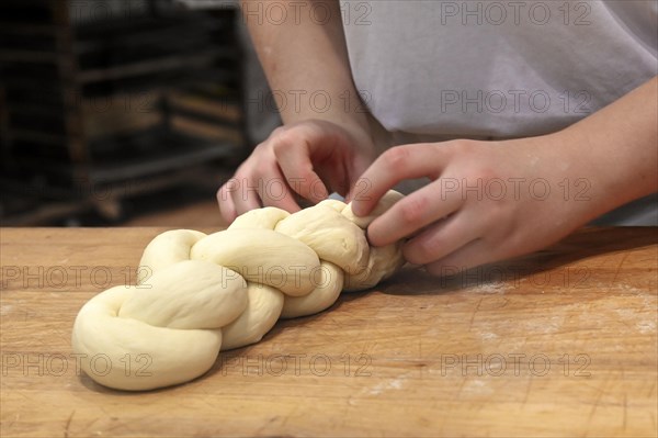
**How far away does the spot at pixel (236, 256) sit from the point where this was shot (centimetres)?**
81.9 cm

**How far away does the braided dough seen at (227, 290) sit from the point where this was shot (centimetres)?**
79.4 cm

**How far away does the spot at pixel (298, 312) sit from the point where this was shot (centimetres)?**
84.9 cm

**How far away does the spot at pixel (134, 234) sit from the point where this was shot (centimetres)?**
100.2 cm

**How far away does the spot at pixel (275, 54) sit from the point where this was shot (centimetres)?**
106.9 cm

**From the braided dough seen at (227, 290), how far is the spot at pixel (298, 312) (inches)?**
2.8 in

